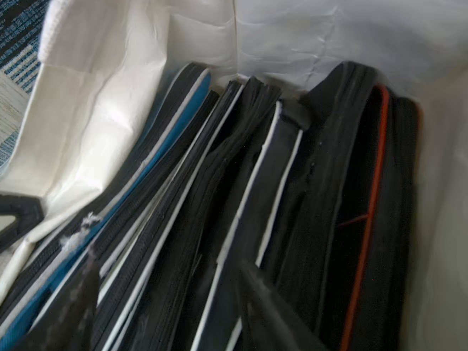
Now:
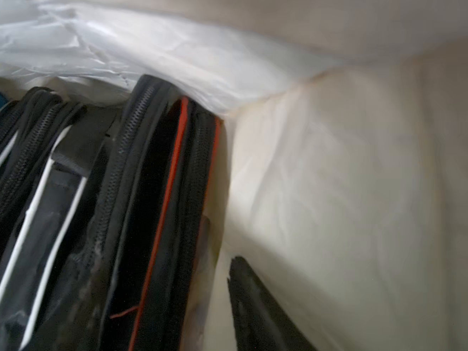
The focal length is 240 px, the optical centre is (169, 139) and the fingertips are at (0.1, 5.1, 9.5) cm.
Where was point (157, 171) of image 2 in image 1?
[366, 129]
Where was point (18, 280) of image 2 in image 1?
[261, 186]
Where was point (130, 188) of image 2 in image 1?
[351, 133]
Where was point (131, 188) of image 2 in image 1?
[352, 133]
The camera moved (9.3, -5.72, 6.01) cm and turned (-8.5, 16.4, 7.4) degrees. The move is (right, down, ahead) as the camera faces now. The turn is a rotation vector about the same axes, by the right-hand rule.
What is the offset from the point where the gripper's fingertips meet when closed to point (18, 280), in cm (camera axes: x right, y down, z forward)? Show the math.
Same point in image 1: (261, 186)
Lens distortion: small
With the camera's turn undone = (261, 186) rotated by (8.5, -16.4, -7.4) degrees = (190, 141)
Disparity in x = 190 − 18 = 172 px
Pixels from centre = 190 − 169 = 21 px
Depth = (focal length × move right − pixels from centre × move ahead) / disparity = (240 × 9.3 − 21 × 6.01) / 172 = (2232 − 126.21) / 172 = 2105.79 / 172 = 12.2 cm
Right of the camera ≈ -7.7 cm
Down from the camera ≈ 6.7 cm
From the fingertips = (right, down, depth) − fingertips = (-7.7, 6.7, 12.2) − (0.1, 5.1, 9.5) = (-7.8, 1.6, 2.7) cm
Between the fingers? no
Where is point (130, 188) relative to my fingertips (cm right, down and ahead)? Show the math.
Same point in image 1: (351, 133)
Lens distortion: small
With the camera's turn undone = (351, 133) rotated by (8.5, -16.4, -7.4) degrees = (258, 84)
Disparity in x = 258 − 130 = 128 px
Pixels from centre = 258 − 169 = 89 px
Depth = (focal length × move right − pixels from centre × move ahead) / disparity = (240 × 9.3 − 89 × 6.01) / 128 = (2232 − 534.89) / 128 = 1697.11 / 128 = 13.3 cm
Right of the camera ≈ -2.2 cm
Down from the camera ≈ 2.5 cm
From the fingertips = (right, down, depth) − fingertips = (-2.2, 2.5, 13.3) − (0.1, 5.1, 9.5) = (-2.3, -2.6, 3.8) cm
Between the fingers? no
